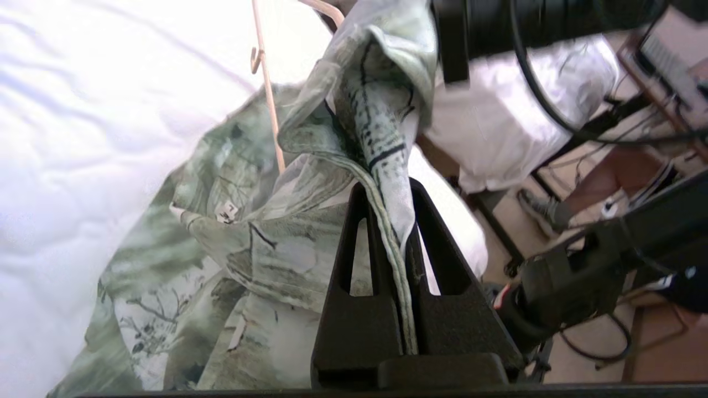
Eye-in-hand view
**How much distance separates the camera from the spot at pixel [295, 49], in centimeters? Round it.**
58 cm.

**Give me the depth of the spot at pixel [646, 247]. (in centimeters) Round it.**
35 cm.

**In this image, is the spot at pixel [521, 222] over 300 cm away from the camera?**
No.

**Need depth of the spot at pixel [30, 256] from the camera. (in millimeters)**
326 mm.

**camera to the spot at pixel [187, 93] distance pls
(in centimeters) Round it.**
46 cm.

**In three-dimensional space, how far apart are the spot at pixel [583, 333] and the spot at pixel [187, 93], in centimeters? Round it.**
177 cm.

